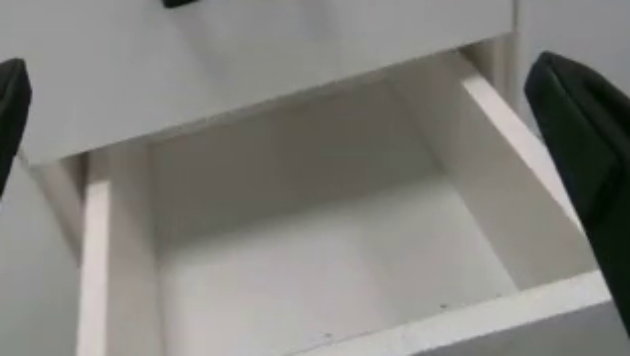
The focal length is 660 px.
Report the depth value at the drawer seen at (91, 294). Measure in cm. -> 42.7
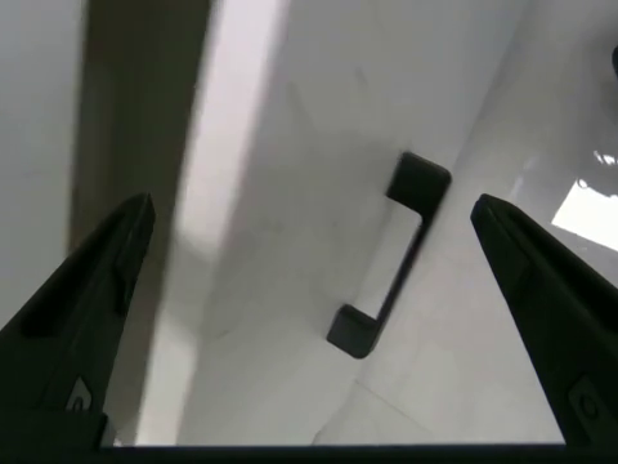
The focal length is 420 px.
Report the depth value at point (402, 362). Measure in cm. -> 67.6
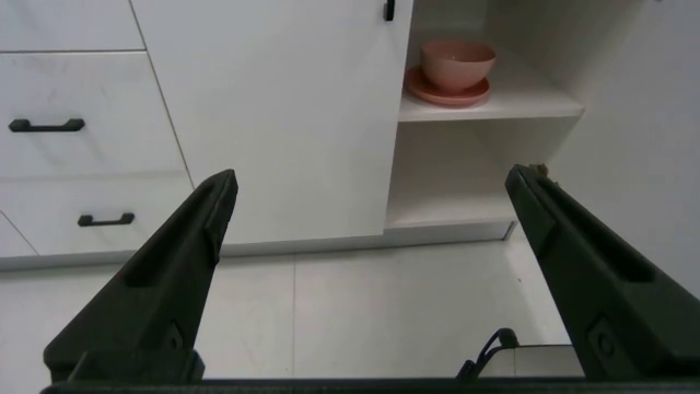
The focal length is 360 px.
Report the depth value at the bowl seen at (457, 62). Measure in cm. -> 66.1
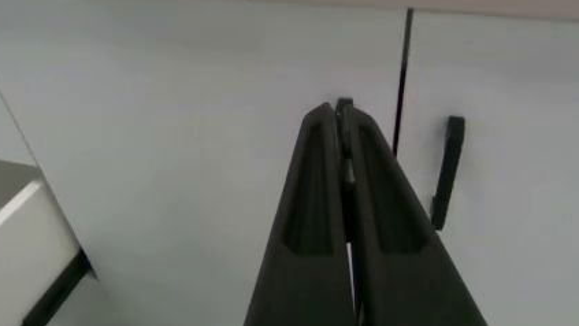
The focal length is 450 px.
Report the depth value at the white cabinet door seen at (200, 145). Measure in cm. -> 39.6
